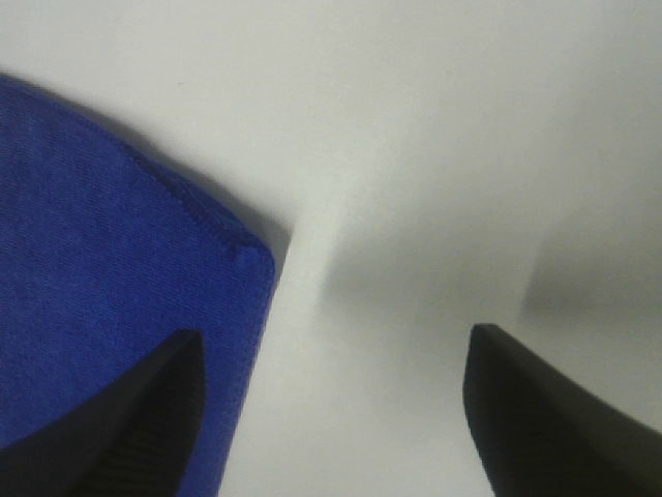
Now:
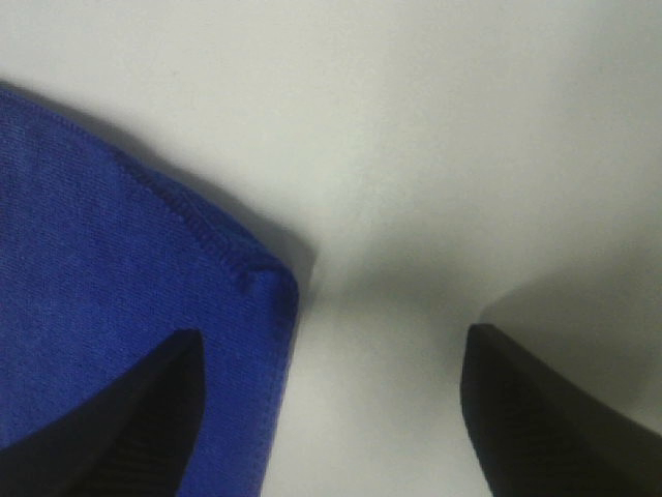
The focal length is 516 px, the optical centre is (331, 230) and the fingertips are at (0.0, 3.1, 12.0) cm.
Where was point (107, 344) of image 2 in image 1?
[98, 314]
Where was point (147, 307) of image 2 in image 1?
[139, 280]
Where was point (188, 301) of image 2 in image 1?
[178, 276]
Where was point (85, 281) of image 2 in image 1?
[83, 257]
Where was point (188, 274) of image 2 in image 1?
[179, 252]
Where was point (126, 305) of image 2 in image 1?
[120, 279]
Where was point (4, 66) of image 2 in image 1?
[23, 67]
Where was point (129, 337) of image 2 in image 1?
[121, 307]
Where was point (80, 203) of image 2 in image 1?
[85, 188]
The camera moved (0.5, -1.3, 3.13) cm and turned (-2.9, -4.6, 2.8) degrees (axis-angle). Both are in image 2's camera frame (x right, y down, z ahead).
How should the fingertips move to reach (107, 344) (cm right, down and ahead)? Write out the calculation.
Match in image 1: (98, 314)
Lens distortion: small
Corrected for the turn = (98, 314) rotated by (2.9, 4.6, -2.8) degrees = (151, 295)
Shift in y = 295 - 344 = -49 px
Pixels from centre = 295 - 230 = 65 px
Depth = (focal length · move down - pixels from centre · move ahead) / shift = (516 · (-1.3) - 65 · 3.13) / (-49) = (-670.8 - 203.45) / (-49) = -874.25 / (-49) = 17.8 cm
Right of the camera = (x - centre x) · depth / focal length = (107 - 331) · 17.8 / 516 = -7.7 cm
Down from the camera = (y - centre y) · depth / focal length = (344 - 230) · 17.8 / 516 = 3.9 cm
From the fingertips = (right, down, depth) - fingertips = (-7.7, 3.9, 17.8) - (0.0, 3.1, 12.0) = (-7.7, 0.8, 5.8) cm
Would the fingertips close on that exact spot? no
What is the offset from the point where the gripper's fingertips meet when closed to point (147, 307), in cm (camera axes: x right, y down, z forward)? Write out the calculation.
Match in image 1: (139, 280)
Lens distortion: small
Corrected for the turn = (139, 280) rotated by (2.9, 4.6, -2.8) degrees = (187, 261)
Shift in y = 261 - 307 = -46 px
Pixels from centre = 261 - 230 = 31 px
Depth = (focal length · move down - pixels from centre · move ahead) / shift = (516 · (-1.3) - 31 · 3.13) / (-46) = (-670.8 - 97.03) / (-46) = -767.83 / (-46) = 16.7 cm
Right of the camera = (x - centre x) · depth / focal length = (147 - 331) · 16.7 / 516 = -6.0 cm
Down from the camera = (y - centre y) · depth / focal length = (307 - 230) · 16.7 / 516 = 2.5 cm
From the fingertips = (right, down, depth) - fingertips = (-6.0, 2.5, 16.7) - (0.0, 3.1, 12.0) = (-6.0, -0.6, 4.7) cm
Would the fingertips close on that exact spot? no
